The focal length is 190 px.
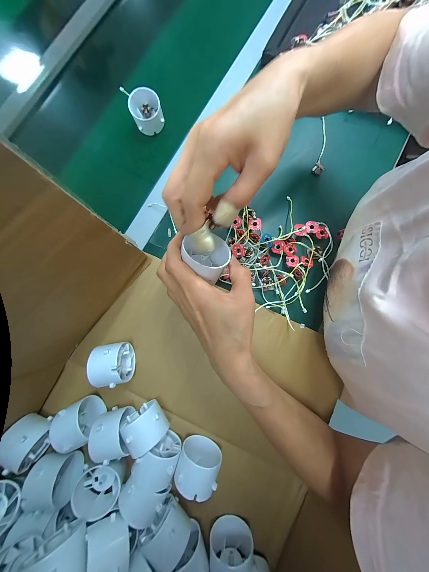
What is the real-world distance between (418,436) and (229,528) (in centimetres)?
24.8

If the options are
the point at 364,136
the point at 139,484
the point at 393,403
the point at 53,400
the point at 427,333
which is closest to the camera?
the point at 427,333

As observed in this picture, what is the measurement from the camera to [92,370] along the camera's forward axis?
221mm

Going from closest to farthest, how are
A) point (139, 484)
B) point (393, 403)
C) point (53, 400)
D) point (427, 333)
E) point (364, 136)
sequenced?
point (427, 333)
point (393, 403)
point (139, 484)
point (53, 400)
point (364, 136)

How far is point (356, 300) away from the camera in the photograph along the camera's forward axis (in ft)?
0.60

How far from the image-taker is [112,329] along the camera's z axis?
274mm

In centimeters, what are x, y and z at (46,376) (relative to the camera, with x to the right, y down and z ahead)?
(-22.9, 12.3, 25.7)

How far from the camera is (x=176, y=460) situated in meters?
0.22

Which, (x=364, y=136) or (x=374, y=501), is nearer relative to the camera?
(x=374, y=501)

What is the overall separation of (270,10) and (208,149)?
0.53 m

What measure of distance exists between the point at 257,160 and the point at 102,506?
0.38 metres

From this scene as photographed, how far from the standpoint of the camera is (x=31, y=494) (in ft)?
0.67

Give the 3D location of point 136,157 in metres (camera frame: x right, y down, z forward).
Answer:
(-0.139, -0.227, 0.335)

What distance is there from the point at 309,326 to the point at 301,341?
1.08 inches

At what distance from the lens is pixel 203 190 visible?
0.13 meters

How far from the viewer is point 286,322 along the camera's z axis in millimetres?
272

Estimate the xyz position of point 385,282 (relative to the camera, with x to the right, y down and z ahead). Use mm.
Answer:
(147, -3, 163)

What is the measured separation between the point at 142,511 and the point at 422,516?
0.24 meters

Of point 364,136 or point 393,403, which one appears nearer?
point 393,403

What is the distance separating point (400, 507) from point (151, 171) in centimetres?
47.4

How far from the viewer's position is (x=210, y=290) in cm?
16.6

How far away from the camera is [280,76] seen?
0.13 m

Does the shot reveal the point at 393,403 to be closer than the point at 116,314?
Yes
